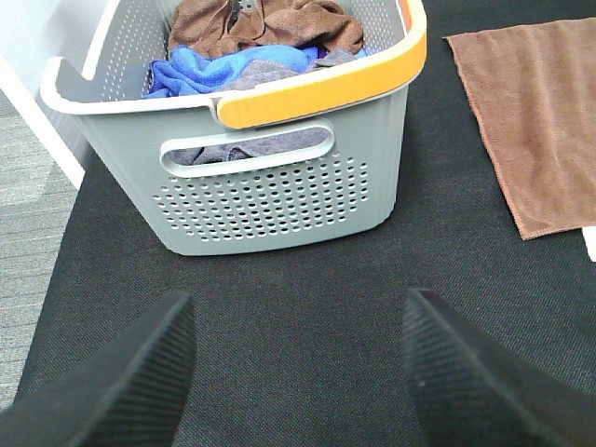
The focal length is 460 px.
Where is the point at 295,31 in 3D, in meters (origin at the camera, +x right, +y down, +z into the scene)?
(-0.001, -0.198, 0.532)

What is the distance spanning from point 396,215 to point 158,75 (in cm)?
29.5

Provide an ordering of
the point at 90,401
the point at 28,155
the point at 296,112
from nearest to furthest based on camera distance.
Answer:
the point at 90,401 < the point at 296,112 < the point at 28,155

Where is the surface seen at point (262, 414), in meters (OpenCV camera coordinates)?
(-0.026, 0.158, 0.346)

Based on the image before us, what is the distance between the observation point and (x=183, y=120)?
294 millimetres

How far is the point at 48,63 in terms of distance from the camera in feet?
1.051

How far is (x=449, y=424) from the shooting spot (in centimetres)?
9.2

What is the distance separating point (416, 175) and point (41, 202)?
1.384 metres

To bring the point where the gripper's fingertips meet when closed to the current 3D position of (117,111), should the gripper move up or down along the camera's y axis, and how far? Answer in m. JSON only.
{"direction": "up", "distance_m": 0.088}

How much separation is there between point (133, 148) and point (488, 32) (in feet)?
1.653

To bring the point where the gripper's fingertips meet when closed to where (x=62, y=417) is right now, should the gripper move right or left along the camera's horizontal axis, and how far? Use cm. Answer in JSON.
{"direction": "left", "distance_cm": 3.3}

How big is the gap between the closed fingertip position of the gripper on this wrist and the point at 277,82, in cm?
18.9

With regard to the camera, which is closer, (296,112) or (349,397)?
(296,112)

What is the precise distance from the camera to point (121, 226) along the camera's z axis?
18.95 inches

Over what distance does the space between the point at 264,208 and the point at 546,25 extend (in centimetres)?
47.7

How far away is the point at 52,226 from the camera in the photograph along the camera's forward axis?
141.7cm

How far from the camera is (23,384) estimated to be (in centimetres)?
38.5

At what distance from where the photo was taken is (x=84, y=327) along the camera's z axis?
0.412m

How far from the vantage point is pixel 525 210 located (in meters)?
0.426

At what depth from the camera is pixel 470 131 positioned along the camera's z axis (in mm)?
503

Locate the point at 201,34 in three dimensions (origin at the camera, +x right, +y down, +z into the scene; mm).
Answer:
(-115, -205, 563)

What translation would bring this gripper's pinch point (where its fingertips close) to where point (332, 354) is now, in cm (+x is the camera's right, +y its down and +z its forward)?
(2.9, 8.9, 24.6)

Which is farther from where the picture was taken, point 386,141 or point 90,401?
point 386,141

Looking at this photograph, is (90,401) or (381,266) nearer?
(90,401)

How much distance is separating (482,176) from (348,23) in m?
0.230

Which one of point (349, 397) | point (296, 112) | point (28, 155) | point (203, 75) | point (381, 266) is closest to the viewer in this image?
point (296, 112)

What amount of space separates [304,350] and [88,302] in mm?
209
